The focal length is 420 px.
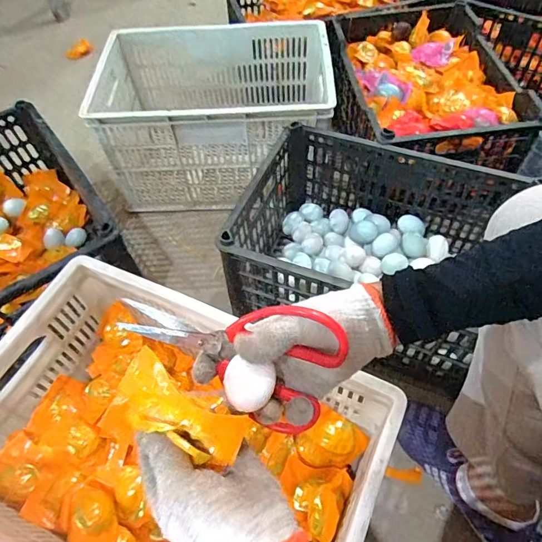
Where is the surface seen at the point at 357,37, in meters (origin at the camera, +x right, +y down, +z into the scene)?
(0.204, -0.550, 0.987)

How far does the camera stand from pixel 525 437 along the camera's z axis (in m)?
0.444

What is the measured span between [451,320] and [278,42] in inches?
33.14

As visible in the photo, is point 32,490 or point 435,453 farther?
point 435,453

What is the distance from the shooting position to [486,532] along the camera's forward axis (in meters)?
0.548

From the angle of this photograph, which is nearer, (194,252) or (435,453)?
(435,453)

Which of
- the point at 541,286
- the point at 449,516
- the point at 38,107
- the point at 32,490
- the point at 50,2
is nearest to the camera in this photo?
the point at 541,286

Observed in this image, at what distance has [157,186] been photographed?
928mm

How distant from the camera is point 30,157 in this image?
91.6cm

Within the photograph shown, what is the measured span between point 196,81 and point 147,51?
0.130 m

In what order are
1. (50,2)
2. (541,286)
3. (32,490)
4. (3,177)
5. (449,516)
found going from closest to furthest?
(541,286), (32,490), (449,516), (3,177), (50,2)

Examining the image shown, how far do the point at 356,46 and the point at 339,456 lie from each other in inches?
34.50

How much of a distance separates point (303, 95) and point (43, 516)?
978mm

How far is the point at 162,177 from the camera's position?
901 millimetres

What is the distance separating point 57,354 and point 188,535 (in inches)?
16.63

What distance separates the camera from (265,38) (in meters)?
0.948

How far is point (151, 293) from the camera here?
0.548 m

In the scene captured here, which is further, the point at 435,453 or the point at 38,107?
the point at 38,107

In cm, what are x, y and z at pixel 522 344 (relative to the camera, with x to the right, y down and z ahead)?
(22.6, 6.6, 37.7)

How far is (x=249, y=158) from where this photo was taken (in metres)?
0.859

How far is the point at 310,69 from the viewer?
98.6 centimetres

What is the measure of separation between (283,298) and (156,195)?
0.440 meters

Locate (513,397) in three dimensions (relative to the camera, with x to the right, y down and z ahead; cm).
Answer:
(24.7, 12.8, 42.8)
